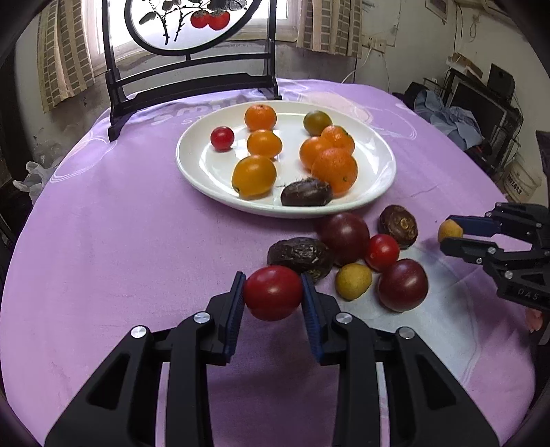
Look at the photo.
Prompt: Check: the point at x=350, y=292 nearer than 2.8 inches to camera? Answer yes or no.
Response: No

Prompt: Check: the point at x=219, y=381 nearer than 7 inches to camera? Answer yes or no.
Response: Yes

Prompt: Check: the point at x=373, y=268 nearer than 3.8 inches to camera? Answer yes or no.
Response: No

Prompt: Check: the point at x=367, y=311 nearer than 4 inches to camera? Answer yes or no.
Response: No

